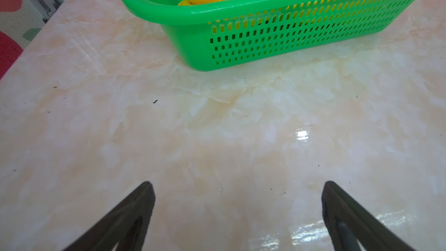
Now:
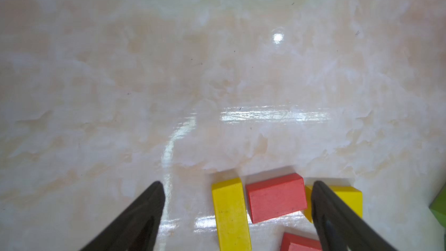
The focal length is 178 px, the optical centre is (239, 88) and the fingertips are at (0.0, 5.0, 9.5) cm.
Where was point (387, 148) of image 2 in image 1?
out of view
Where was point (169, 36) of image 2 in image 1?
[238, 164]
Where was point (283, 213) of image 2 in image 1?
out of view
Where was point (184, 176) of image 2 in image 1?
out of view
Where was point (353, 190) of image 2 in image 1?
out of view
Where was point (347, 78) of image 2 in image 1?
out of view
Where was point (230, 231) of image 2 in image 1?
out of view
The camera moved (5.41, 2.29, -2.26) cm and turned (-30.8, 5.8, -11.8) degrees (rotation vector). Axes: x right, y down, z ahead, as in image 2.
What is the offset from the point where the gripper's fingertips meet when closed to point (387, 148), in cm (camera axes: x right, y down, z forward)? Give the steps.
Same point in image 1: out of view, so can't triangulate
Depth by eye: about 22.2 cm
Right of the camera: about 18.4 cm
Down from the camera: about 7.0 cm
Offset = (right, down, depth) - fingertips = (18.4, 7.0, 22.2) - (0.0, 5.0, 9.5) = (18.4, 2.0, 12.7) cm
Between the fingers? no
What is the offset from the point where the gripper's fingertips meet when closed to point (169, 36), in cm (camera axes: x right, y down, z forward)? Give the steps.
Same point in image 1: (238, 164)
Lens distortion: small
With the camera's turn undone = (238, 164) rotated by (30.8, -5.8, 11.8) degrees = (215, 61)
Parallax in x = 215 - 169 = 46 px
Pixels from centre = 215 - 239 = -24 px
Depth = (focal length * move right - pixels from centre * move ahead) / parallax = (178 * 5.41 - (-24) * (-2.26)) / 46 = (962.98 - 54.24) / 46 = 908.74 / 46 = 19.8 cm
Right of the camera: about -7.8 cm
Down from the camera: about -5.5 cm
Offset = (right, down, depth) - fingertips = (-7.8, -5.5, 19.8) - (0.0, 5.0, 9.5) = (-7.8, -10.5, 10.3) cm
Between the fingers? no
